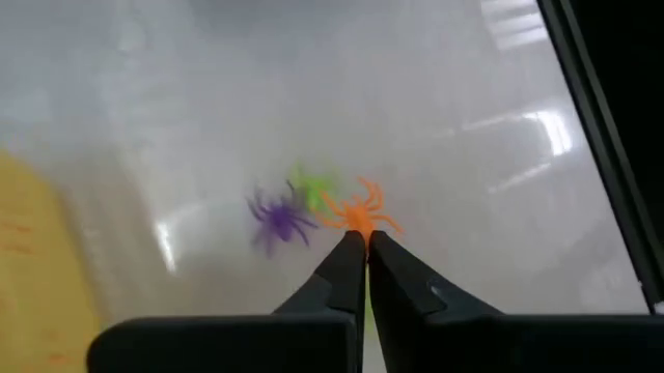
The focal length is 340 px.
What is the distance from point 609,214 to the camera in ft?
0.629

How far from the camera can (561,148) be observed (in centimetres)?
19.6

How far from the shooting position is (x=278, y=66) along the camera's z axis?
165 mm

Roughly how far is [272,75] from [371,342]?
130mm

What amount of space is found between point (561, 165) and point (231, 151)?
18.3cm

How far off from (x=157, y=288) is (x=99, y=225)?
0.109ft

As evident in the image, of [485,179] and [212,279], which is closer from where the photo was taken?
[212,279]

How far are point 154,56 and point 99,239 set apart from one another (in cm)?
8.4

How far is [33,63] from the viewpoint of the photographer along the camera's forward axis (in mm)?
138

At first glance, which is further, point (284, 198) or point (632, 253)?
point (632, 253)

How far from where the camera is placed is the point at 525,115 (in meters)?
0.196

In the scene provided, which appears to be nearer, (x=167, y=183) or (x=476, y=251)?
(x=167, y=183)

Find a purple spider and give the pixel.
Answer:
[278,219]

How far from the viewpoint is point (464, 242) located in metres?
0.164

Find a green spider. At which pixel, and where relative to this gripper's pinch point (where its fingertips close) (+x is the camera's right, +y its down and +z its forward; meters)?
(312, 189), offset (-0.020, -0.019, 0.043)

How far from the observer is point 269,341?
3.6 centimetres

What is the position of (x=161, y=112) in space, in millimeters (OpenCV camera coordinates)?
(-76, -34, 145)

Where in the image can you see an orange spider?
(358, 217)

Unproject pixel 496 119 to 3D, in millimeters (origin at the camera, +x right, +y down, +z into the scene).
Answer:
(92, -40, 190)

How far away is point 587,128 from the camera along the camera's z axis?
20.2cm
